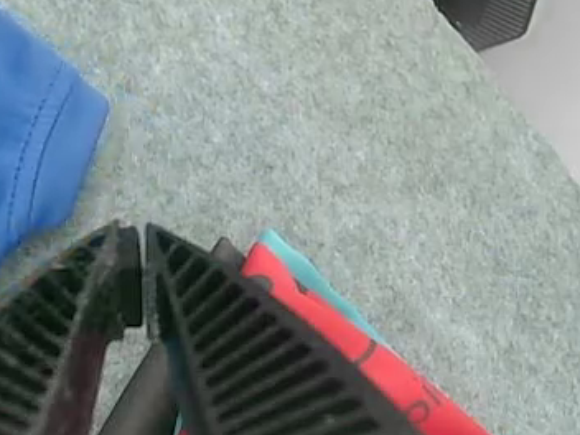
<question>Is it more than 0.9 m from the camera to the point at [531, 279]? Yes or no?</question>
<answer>No.</answer>
